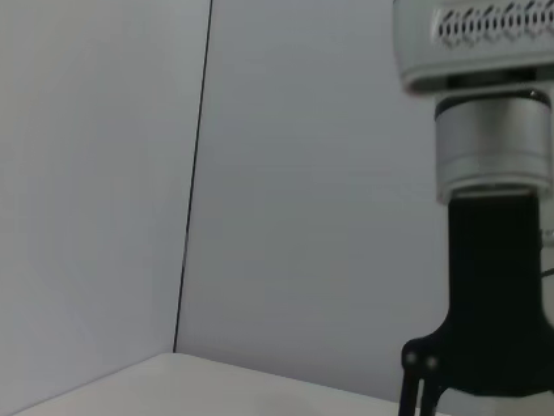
Depth check: which is nearer the camera, the surface at (181,271) or the surface at (494,390)? Reply in plain English.
That would be the surface at (494,390).
If I'm looking through this camera, how far away is the surface at (231,47) in meters? Round it. Reply in plain English.
The depth is 0.94 m.
Give me the depth of the surface at (96,173). Measure in meters. Round it. Reply in plain English.
I'd say 0.76 m.
Work out how far the surface at (387,291) is from the camera's viewpoint. Measure in meters. Round it. Reply in plain English.
About 0.91 m.
